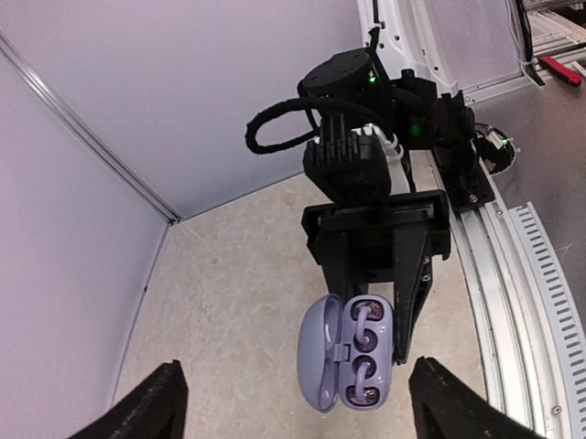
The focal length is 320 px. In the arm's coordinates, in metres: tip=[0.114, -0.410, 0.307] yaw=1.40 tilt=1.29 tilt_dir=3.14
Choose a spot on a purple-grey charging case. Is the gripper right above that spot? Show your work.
Purple-grey charging case: at (328, 351)
Where the gripper would land: (372, 411)
Offset right in the image ≈ -0.011 m
Offset up in the image ≈ 0.031 m
Image right, in the arm's axes = (cos(yaw), sin(yaw)) = (cos(1.40), sin(1.40)) = (0.170, 0.985)
Image up, in the arm's axes = (-sin(yaw), cos(yaw)) = (-0.985, 0.170)
Move = offset right × image right + offset up × image up = -0.011 × (0.170, 0.985) + 0.031 × (-0.985, 0.170) = (-0.032, -0.006) m
Goal = tip + move = (0.114, -0.410) + (-0.032, -0.006) = (0.082, -0.416) m
Distance to move = √((-0.032)² + (-0.006)²) = 0.033 m
Lined up (within 0.02 m)? 0.033 ≥ 0.02, so no
